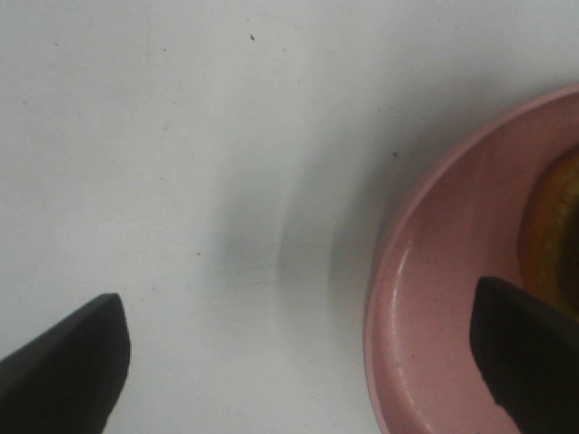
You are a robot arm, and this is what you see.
Which is nearer to the camera, would you say: the pink plate at (425, 300) or the surface at (540, 387)?
Answer:
The surface at (540, 387).
What is the direct line distance between the surface at (540, 387) and the pink plate at (425, 300)? Roughly is fine. Don't use digits.
Answer:
Twelve centimetres.
From the camera's point of view, which is nearer: the surface at (154, 23) or the surface at (503, 383)?
Answer:
The surface at (503, 383).
how far between the burger at (556, 225) and the surface at (267, 210)
Roughly is fine. Don't use digits.
Answer:
Twelve centimetres.
What's the z-distance of the burger at (556, 225) from the camera? Roughly is fine. Don't use digits.
Answer:
Nineteen centimetres.
